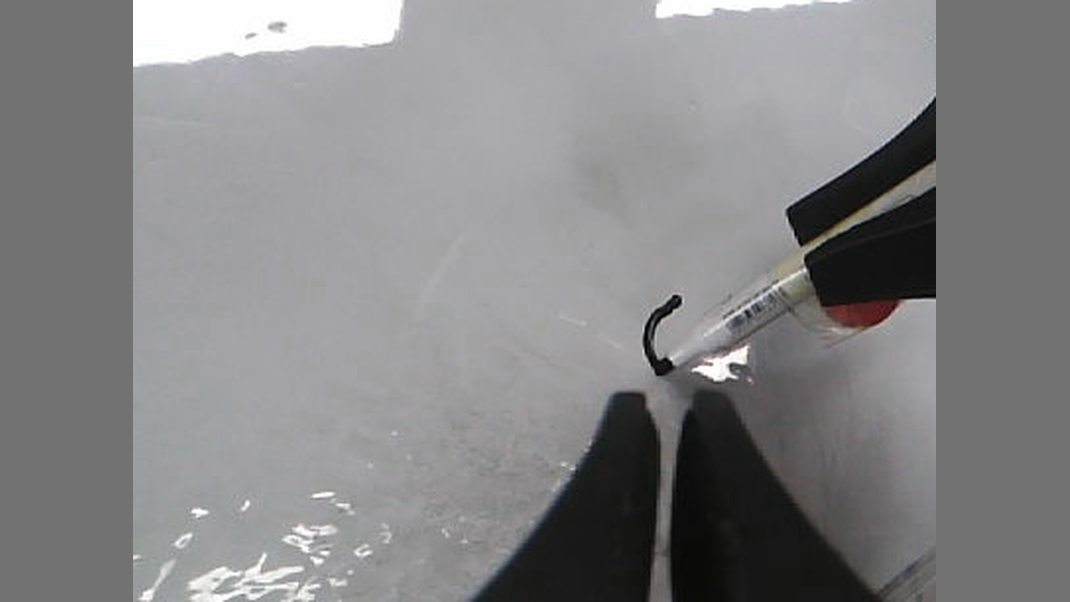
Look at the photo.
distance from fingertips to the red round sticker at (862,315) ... 21.2 cm
